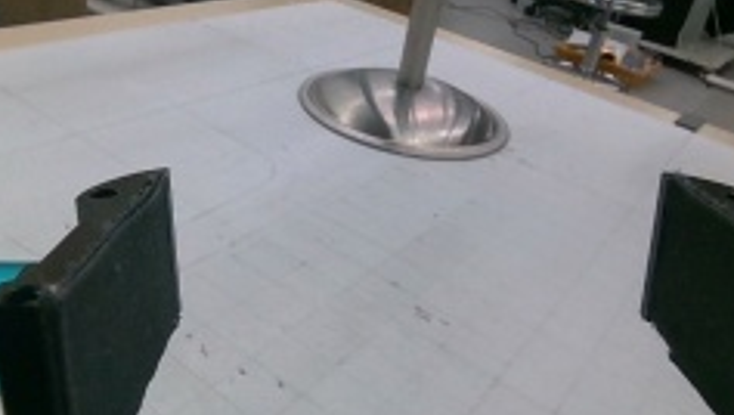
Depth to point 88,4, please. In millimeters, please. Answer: Seen from the camera, point 88,4 lies at a depth of 2389 mm.
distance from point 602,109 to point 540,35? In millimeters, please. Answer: The straight-line distance between point 602,109 and point 540,35 is 2860 mm.
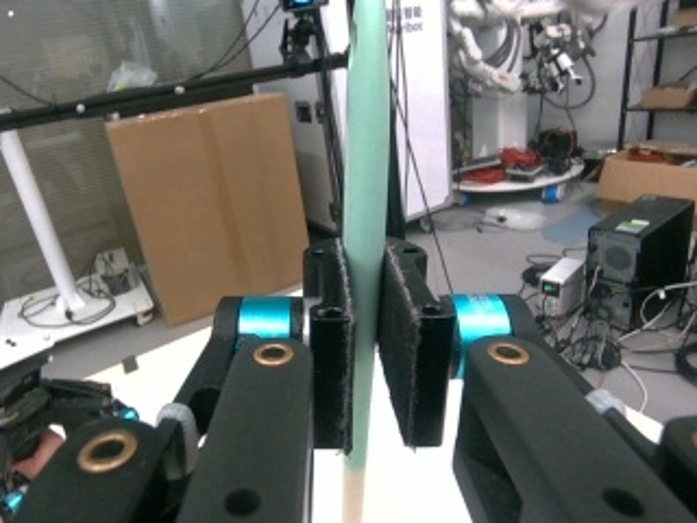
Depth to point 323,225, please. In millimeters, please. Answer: Seen from the camera, point 323,225 lies at a depth of 2618 mm.
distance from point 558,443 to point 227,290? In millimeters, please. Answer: The straight-line distance between point 558,443 and point 227,290 is 2192 mm.
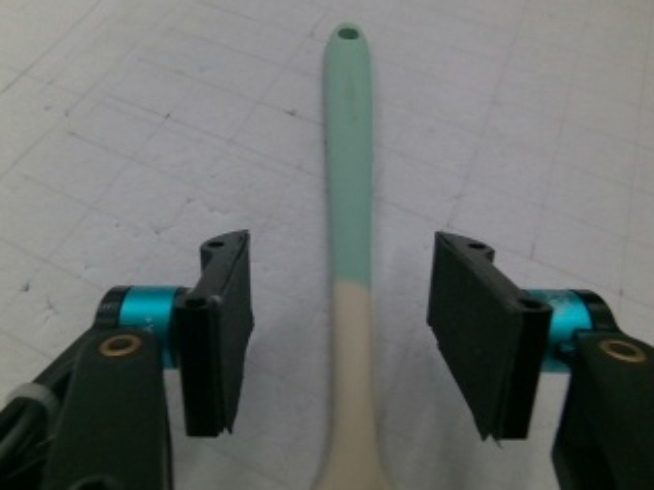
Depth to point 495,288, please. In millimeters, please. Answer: Seen from the camera, point 495,288 lies at a depth of 75 mm.
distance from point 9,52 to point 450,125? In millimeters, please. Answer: The straight-line distance between point 9,52 and point 450,125 is 159 mm.
